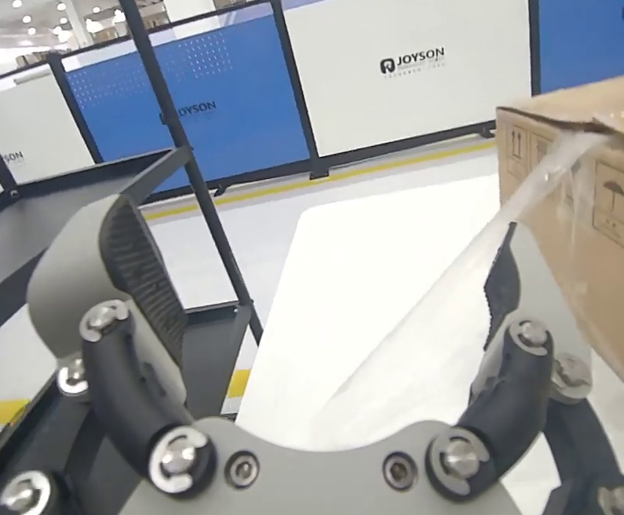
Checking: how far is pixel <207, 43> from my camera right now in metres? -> 2.14 metres.
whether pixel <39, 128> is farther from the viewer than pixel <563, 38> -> Yes.
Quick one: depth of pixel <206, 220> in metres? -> 0.69 metres.
